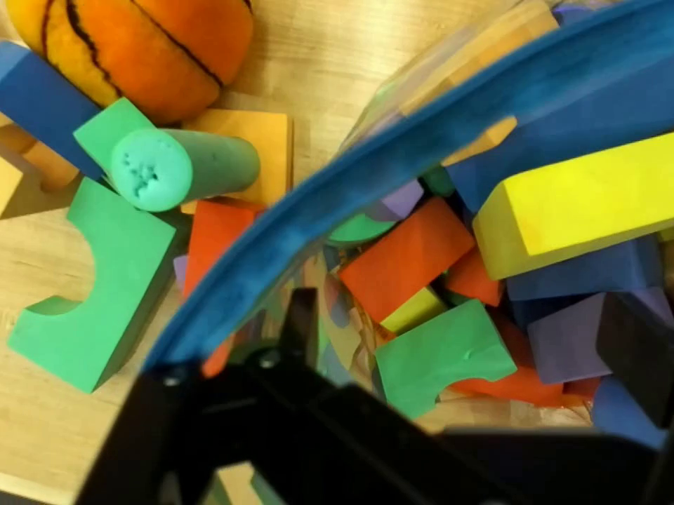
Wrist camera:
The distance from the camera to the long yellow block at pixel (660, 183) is 8.5 in.
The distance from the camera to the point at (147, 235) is 14.6 in.
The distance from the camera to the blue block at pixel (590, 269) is 10.4 in.
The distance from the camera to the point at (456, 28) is 14.0 in.
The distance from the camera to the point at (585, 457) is 3.4 in.
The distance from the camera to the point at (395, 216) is 10.7 in.
